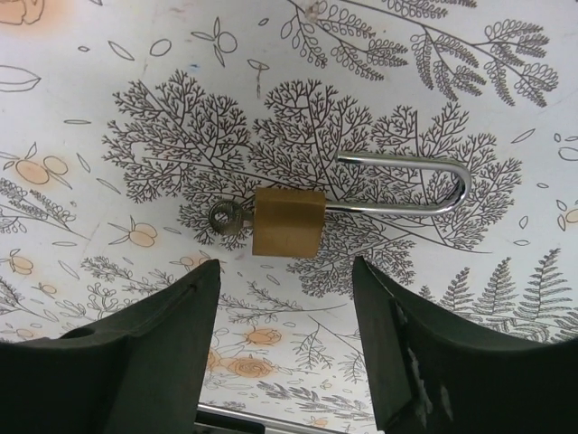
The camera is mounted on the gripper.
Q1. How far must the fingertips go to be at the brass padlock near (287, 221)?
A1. Right now, the brass padlock near (287, 221) is 2.5 cm from the gripper tips.

